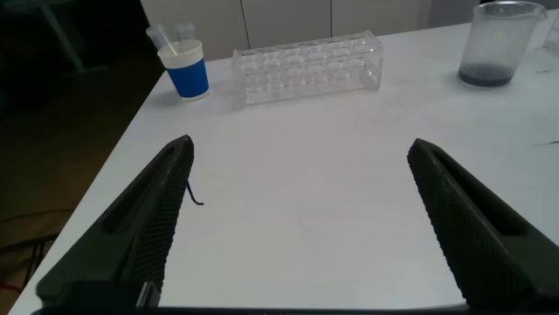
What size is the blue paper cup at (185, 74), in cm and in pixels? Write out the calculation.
Physical span ≈ 10.1 cm
Endpoints: (178, 43), (192, 100)
Span in pixels = sqrt((192 - 178)^2 + (100 - 43)^2) = 59 px
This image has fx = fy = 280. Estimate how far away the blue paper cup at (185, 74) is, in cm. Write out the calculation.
Depth = focal length * physical span / span in pixels = 280 * 10.1 / 59 = 47.9 cm
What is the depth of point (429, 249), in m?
0.254
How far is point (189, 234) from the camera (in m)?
0.304
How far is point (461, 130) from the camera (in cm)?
36.6
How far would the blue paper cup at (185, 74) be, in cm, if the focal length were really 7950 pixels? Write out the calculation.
Depth = focal length * physical span / span in pixels = 7950 * 10.1 / 59 = 1360.9 cm
